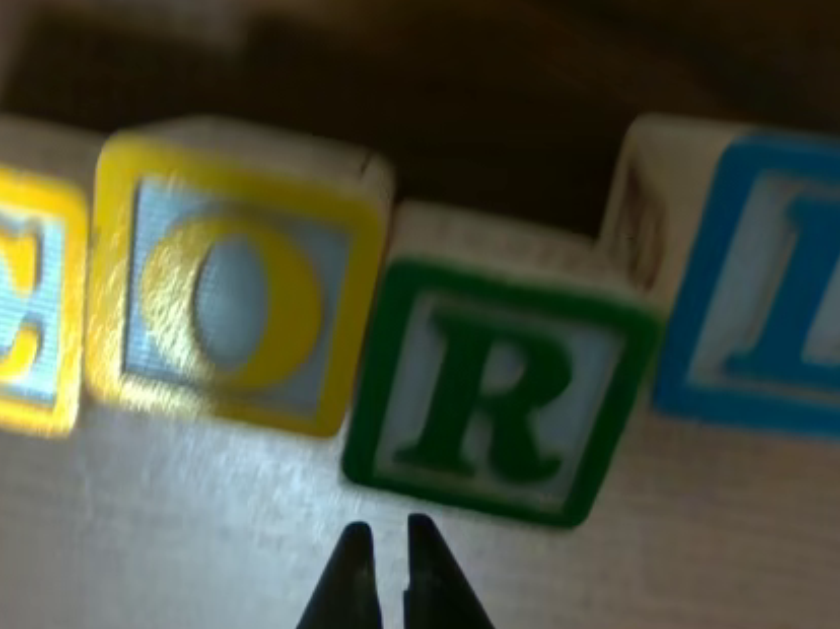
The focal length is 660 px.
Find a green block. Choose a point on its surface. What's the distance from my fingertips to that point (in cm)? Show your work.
Where the fingertips would meet: pixel (369, 577), depth ≈ 9.5 cm
Green block: pixel (506, 366), depth ≈ 7.0 cm
Forward = object depth - fingertip depth = 7.0 - 9.5 = -2.5 cm
Right of the fingertips ≈ 1.5 cm
Down from the fingertips ≈ -3.2 cm
Distance = √(forward² + right² + down²) = √((-2.5)² + 1.5² + (-3.2)²) = 4.3 cm
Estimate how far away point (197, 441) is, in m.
0.111
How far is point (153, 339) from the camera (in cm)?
7.2
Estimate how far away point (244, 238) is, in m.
0.067
